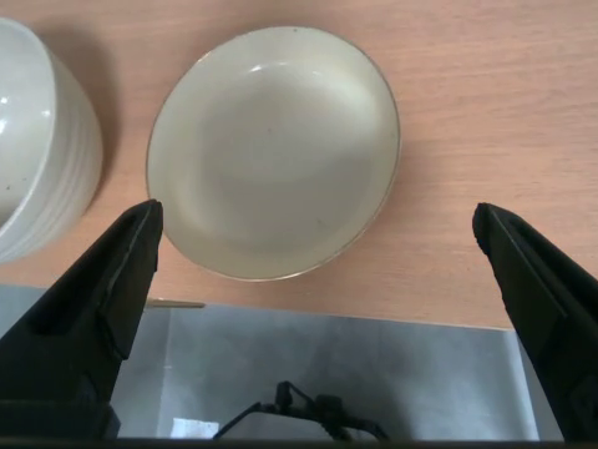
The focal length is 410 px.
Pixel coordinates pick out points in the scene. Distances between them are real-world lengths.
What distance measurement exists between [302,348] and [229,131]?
796 millimetres

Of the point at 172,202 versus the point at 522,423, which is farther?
the point at 522,423

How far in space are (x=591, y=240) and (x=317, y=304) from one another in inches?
5.28

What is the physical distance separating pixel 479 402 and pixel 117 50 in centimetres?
90.3

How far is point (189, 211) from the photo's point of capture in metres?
0.25

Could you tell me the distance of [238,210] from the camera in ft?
0.80

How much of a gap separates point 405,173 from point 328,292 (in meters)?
0.08

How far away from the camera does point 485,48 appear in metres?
0.23

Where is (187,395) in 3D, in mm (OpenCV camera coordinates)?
(-283, 436, 1037)

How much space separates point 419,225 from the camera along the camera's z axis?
0.21 metres

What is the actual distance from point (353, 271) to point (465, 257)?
0.06 m

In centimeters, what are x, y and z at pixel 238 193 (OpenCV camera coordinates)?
(-3.6, -1.8, 24.6)

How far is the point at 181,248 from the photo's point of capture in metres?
0.23

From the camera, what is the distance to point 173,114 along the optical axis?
25.9 centimetres

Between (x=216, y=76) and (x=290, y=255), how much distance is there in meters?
0.13

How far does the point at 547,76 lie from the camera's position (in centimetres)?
21.8

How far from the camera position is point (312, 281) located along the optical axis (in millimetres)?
222

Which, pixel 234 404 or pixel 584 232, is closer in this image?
pixel 584 232

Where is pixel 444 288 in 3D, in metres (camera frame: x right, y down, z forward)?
(0.072, 0.032, 0.204)

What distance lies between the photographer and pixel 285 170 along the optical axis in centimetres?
24.3
